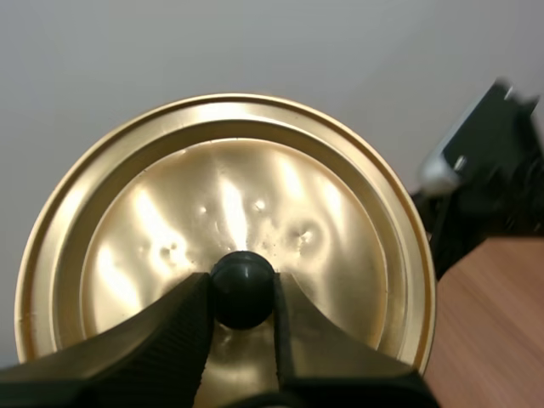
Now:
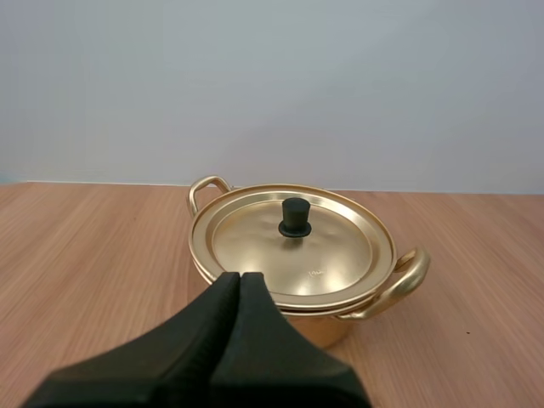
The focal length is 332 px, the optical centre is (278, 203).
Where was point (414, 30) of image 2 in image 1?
[341, 117]
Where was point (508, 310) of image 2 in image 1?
[467, 335]
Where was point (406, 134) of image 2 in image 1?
hidden
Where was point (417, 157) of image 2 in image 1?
hidden
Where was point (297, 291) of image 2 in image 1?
out of view
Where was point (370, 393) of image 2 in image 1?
out of view
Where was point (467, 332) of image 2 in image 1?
[443, 370]
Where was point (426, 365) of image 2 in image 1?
out of view
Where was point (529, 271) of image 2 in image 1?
[478, 285]
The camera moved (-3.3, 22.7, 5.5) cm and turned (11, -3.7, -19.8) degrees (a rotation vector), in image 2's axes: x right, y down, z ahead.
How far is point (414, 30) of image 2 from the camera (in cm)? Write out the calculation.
In image 1: (341, 117)
Lens distortion: small
Without the rotation = (341, 117) rotated by (-11, 3.7, 19.8) degrees = (376, 210)
Shift in y = 210 − 30 = 180 px
Pixels from centre = 210 − 203 = 7 px
Depth = (focal length × move down − pixels from centre × move ahead) ÷ shift = (332 × 22.7 − 7 × 5.5) ÷ 180 = (7536.4 − 38.5) ÷ 180 = 7497.9 ÷ 180 = 41.7 cm
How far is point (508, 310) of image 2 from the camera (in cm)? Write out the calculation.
In image 1: (467, 335)
Lens distortion: small
Without the rotation = (467, 335) rotated by (-11, 3.7, 19.8) degrees = (444, 495)
Shift in y = 495 − 310 = 185 px
Pixels from centre = 495 − 203 = 292 px
Depth = (focal length × move down − pixels from centre × move ahead) ÷ shift = (332 × 22.7 − 292 × 5.5) ÷ 185 = (7536.4 − 1606) ÷ 185 = 5930.4 ÷ 185 = 32.1 cm
